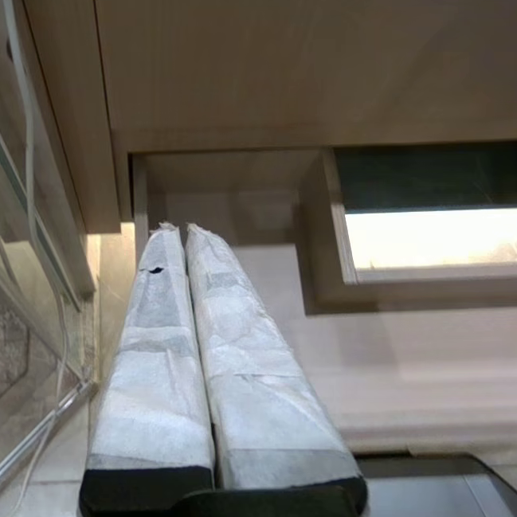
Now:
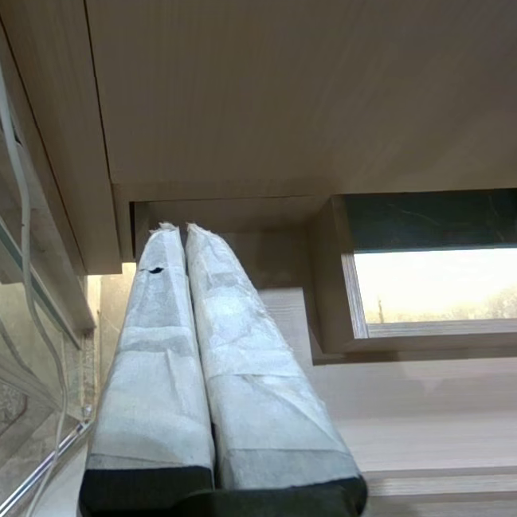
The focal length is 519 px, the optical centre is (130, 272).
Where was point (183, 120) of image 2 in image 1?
[177, 58]
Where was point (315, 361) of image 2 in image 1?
[308, 312]
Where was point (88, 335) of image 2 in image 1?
[88, 299]
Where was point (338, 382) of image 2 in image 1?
[329, 332]
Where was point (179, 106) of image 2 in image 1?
[173, 42]
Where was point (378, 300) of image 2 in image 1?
[369, 256]
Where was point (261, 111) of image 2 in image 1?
[251, 48]
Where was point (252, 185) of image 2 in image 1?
[244, 133]
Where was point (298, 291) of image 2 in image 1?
[291, 247]
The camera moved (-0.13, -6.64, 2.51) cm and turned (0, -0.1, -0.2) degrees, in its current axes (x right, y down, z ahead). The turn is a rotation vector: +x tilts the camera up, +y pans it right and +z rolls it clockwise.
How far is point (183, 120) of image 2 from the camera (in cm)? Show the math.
Same point in image 1: (177, 58)
Lens distortion: small
Corrected for the turn = (177, 58) rotated by (0, 0.1, 0.2) degrees = (179, 58)
Shift in y = 58 − 120 = -62 px
Pixels from centre = 58 − 272 = -214 px
Depth = (focal length × move down − pixels from centre × move ahead) / shift = (519 × (-6.64) − (-214) × 2.51) / (-62) = (-3446.16 − (-537.14)) / (-62) = -2909.02 / (-62) = 46.9 cm
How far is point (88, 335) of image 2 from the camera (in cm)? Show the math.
Same point in image 1: (88, 299)
Lens distortion: small
Corrected for the turn = (88, 299) rotated by (0, 0.1, 0.2) degrees = (89, 299)
Shift in y = 299 − 335 = -36 px
Pixels from centre = 299 − 272 = 27 px
Depth = (focal length × move down − pixels from centre × move ahead) / shift = (519 × (-6.64) − 27 × 2.51) / (-36) = (-3446.16 − 67.77) / (-36) = -3513.93 / (-36) = 97.6 cm
